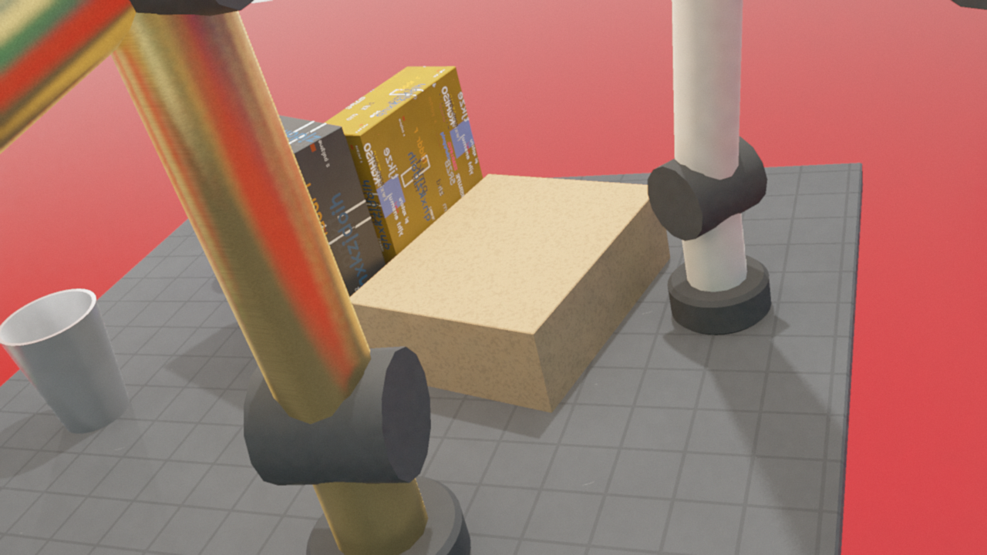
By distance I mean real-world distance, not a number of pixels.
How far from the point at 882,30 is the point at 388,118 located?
3.120 meters

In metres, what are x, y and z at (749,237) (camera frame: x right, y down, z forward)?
(0.249, -0.039, 0.967)

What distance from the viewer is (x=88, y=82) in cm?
533.2

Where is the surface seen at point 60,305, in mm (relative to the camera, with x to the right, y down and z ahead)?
(-407, 26, 937)

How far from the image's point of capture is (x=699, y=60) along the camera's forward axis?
721mm

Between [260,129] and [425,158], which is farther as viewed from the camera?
[425,158]

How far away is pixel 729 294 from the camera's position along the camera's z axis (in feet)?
2.727

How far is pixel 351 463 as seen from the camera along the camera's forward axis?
0.595 metres

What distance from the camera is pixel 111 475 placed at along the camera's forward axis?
860 millimetres

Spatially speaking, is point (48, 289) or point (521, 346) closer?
point (521, 346)

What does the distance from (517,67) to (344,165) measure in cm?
327.8

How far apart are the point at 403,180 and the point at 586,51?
3252 millimetres

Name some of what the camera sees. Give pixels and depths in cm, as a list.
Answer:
- box (517, 286): 82.8 cm

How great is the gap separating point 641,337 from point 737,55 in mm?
260

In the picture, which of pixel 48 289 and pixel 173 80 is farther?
pixel 48 289

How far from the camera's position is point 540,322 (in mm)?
774

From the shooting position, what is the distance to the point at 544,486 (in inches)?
28.87

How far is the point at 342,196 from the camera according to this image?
86.6cm
